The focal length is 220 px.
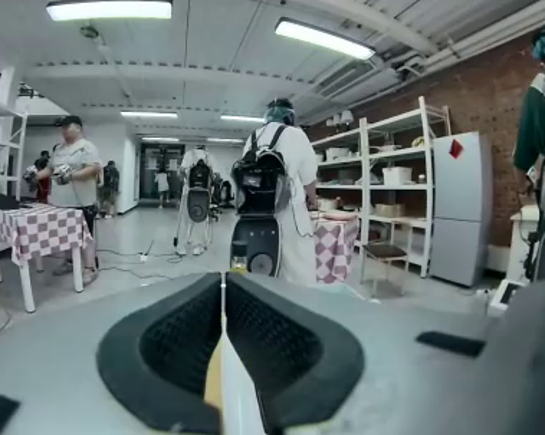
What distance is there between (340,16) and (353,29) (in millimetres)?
301

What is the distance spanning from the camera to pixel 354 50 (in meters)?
1.931

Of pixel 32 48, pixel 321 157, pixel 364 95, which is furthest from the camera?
pixel 321 157

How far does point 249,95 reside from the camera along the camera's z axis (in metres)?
3.879

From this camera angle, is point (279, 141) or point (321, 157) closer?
point (279, 141)

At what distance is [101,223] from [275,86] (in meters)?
4.592

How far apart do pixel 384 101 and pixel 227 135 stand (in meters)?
3.426

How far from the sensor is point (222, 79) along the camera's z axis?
117.44 inches

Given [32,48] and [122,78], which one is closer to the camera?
[32,48]

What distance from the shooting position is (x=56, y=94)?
253.4cm

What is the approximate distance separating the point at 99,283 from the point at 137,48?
300.8cm

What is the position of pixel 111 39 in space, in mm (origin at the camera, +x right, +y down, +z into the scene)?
(-1968, -2196, 1616)

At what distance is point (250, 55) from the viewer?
8.254ft

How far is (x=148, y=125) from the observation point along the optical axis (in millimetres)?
4341

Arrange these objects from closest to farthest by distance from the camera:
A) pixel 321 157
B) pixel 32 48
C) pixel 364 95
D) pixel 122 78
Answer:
pixel 32 48, pixel 122 78, pixel 364 95, pixel 321 157

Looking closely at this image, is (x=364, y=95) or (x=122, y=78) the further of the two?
(x=364, y=95)

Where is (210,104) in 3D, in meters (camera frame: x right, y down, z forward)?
(-1.307, -2.494, 4.185)

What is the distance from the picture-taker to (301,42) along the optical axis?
226.5 centimetres

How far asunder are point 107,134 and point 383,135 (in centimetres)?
605.1

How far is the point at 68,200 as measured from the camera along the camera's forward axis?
1423 mm

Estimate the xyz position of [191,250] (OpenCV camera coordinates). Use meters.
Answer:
(-1.157, 0.522, 3.096)

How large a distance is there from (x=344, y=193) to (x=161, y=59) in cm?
399.8

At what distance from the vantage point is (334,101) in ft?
12.332
